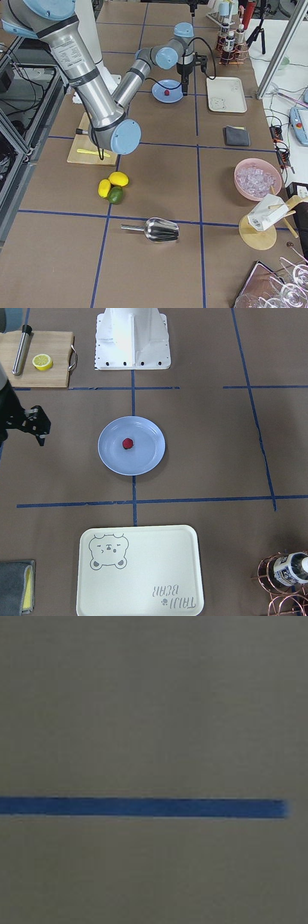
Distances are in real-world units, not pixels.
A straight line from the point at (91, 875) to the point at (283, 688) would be 14.5 cm long.
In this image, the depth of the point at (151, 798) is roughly 37.4 cm.
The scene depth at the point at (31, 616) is 37.8 cm.
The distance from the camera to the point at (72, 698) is 37.6 cm.
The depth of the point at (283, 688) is 37.6 cm.
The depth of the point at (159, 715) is 37.6 cm.
